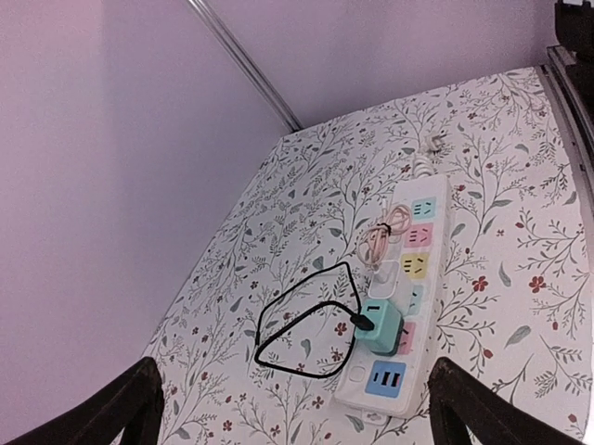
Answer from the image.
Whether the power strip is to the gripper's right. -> yes
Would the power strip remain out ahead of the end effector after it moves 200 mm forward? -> no
